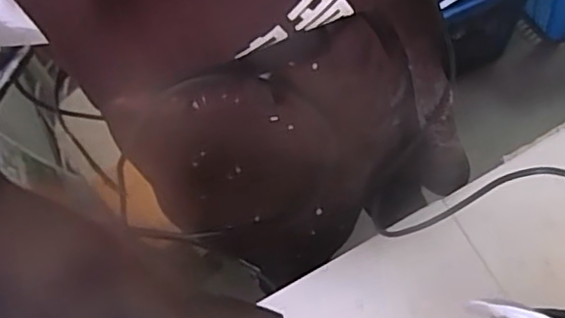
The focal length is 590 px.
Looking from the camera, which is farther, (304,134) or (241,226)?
(241,226)

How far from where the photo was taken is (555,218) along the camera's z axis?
0.638m

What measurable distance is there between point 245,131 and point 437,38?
0.185m

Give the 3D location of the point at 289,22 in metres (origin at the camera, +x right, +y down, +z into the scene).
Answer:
(0.004, -0.079, 0.340)

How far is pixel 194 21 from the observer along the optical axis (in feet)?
1.068

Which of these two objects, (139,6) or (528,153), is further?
(528,153)

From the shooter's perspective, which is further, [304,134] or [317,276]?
[317,276]

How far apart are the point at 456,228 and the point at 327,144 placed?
0.766 feet

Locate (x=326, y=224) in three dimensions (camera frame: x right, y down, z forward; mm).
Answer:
(49, 71, 651)

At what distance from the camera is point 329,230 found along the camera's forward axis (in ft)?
2.183

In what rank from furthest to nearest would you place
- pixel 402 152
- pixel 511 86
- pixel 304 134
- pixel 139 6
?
1. pixel 511 86
2. pixel 402 152
3. pixel 304 134
4. pixel 139 6

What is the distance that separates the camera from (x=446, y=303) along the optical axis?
24.54 inches

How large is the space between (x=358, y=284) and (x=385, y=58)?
0.916 feet

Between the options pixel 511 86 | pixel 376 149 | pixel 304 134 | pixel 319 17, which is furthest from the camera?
pixel 511 86

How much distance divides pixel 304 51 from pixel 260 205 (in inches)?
7.90

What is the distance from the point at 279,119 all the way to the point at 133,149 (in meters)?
0.118

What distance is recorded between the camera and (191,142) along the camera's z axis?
1.616 feet

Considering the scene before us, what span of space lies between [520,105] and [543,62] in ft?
0.487

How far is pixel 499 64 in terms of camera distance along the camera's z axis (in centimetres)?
170.7

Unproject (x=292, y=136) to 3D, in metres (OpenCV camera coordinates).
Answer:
(0.009, -0.018, 0.488)

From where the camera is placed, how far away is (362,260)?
653mm

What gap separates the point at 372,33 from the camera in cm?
44.7

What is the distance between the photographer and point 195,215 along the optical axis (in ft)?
1.911
